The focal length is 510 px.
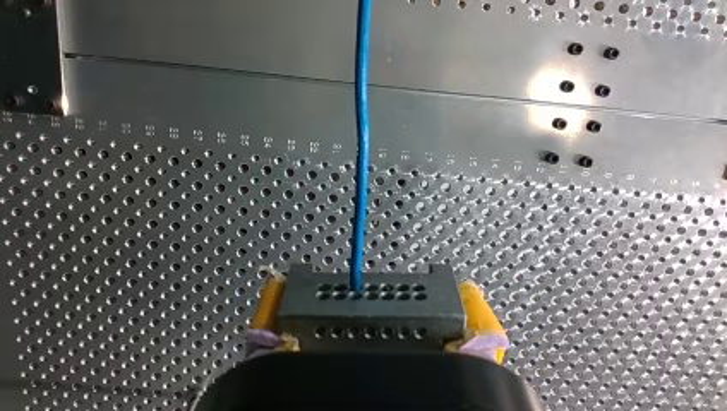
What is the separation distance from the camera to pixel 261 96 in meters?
0.43

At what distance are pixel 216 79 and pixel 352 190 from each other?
0.15 metres

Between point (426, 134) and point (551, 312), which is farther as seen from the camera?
point (551, 312)

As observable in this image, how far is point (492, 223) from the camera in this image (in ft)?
1.54

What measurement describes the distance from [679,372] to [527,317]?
0.562ft

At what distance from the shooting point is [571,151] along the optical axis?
1.475 ft

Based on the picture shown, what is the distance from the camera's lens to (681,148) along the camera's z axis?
44.9 centimetres

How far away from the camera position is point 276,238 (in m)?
0.47

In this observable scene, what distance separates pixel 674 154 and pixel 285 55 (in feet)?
1.13

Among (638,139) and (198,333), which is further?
(198,333)

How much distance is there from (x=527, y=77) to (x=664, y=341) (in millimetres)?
297

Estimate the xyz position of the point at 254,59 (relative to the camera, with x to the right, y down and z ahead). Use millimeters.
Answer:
(-91, -132, 424)

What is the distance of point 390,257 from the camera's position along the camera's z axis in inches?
18.88

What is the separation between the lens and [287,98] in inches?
17.10

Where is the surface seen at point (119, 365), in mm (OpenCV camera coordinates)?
(-243, 144, 512)

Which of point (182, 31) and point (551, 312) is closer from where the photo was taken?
point (182, 31)

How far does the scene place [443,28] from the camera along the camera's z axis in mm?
418
